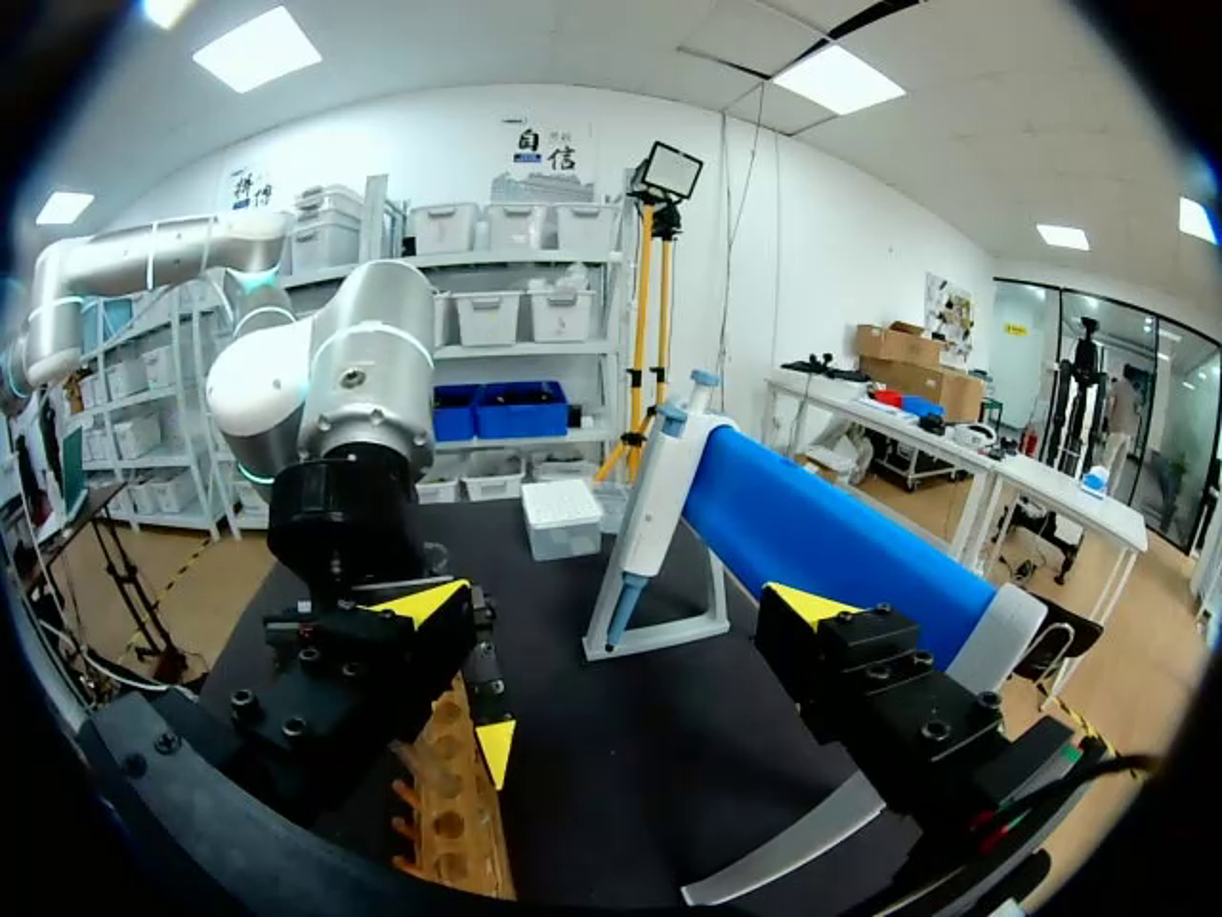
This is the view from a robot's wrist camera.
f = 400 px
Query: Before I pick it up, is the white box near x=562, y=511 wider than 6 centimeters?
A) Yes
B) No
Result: A) Yes
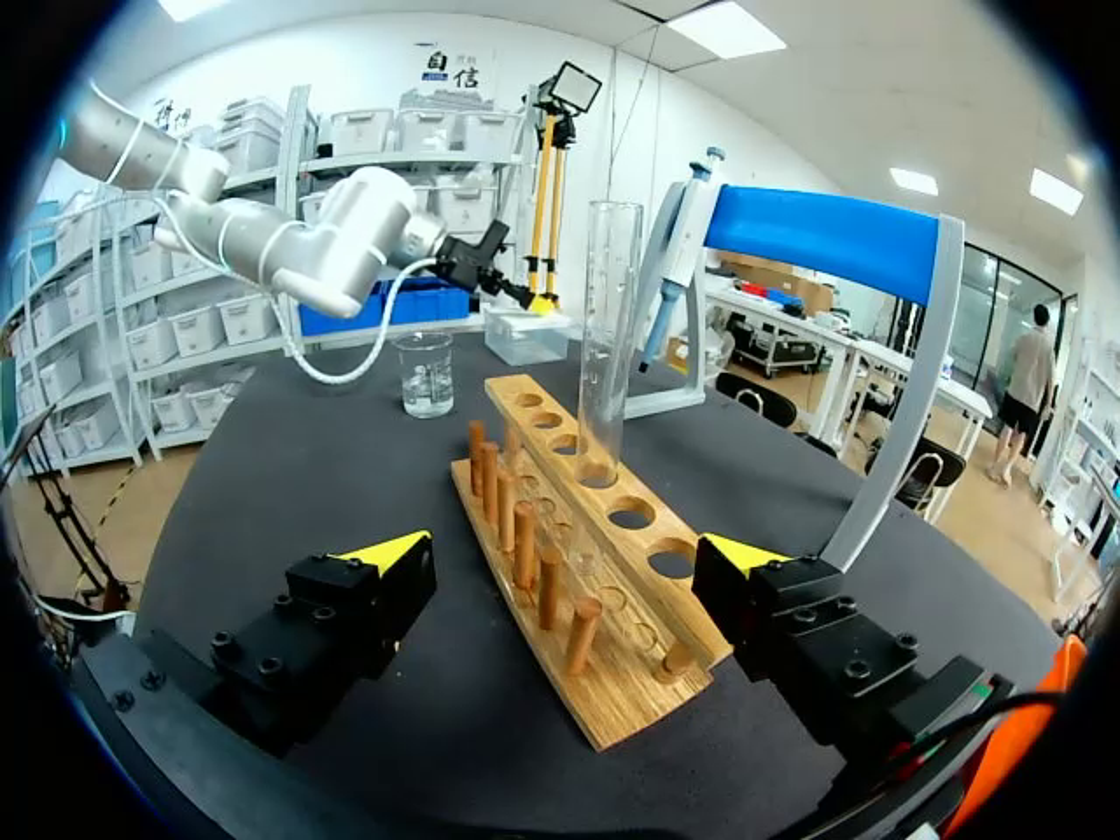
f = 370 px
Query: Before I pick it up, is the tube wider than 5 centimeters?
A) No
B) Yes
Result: A) No
